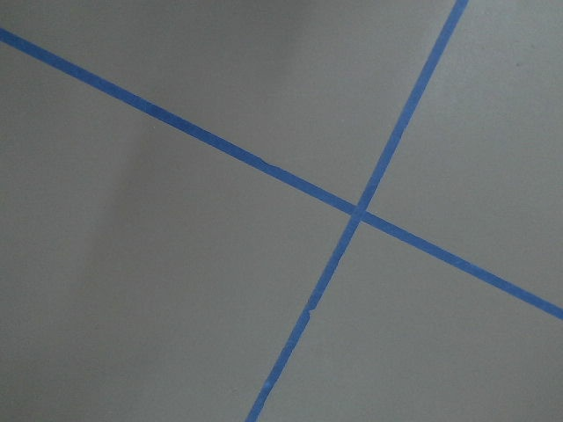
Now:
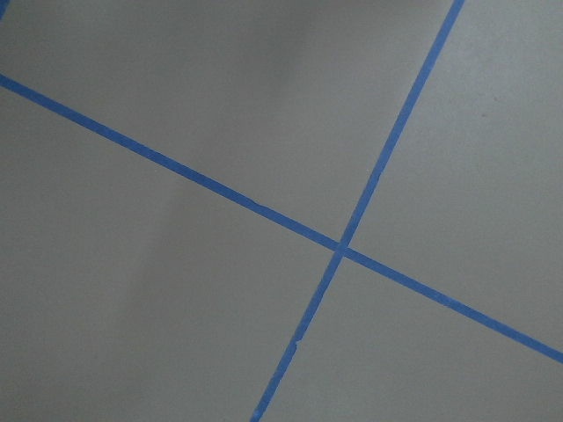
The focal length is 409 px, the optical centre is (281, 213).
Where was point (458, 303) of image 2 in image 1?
[481, 270]
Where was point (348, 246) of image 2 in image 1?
[366, 210]
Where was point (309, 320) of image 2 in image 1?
[323, 288]
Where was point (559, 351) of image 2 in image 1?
out of view
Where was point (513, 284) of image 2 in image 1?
[539, 249]
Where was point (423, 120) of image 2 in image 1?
[452, 69]
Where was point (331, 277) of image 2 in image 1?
[347, 243]
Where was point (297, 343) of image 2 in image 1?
[311, 312]
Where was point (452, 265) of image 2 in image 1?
[476, 230]
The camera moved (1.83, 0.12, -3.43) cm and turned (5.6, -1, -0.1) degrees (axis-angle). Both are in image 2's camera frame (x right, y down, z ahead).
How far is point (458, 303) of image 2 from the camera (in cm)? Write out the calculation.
Same point in image 1: (481, 270)
Lens distortion: small
Without the rotation = (481, 270) rotated by (-5.6, 1, 0.1) degrees = (494, 313)
Disparity in x = 494 - 458 = 36 px
Pixels from centre = 494 - 281 = 213 px
Depth = (focal length * move right - pixels from centre * move ahead) / disparity = (409 * 1.83 - 213 * (-3.43)) / 36 = (748.47 - (-730.59)) / 36 = 1479.06 / 36 = 41.1 cm
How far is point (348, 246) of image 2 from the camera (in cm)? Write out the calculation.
Same point in image 1: (366, 210)
Lens distortion: small
Without the rotation = (366, 210) rotated by (-5.6, 1, 0.1) degrees = (374, 250)
Disparity in x = 374 - 348 = 26 px
Pixels from centre = 374 - 281 = 93 px
Depth = (focal length * move right - pixels from centre * move ahead) / disparity = (409 * 1.83 - 93 * (-3.43)) / 26 = (748.47 - (-318.99)) / 26 = 1067.46 / 26 = 41.1 cm
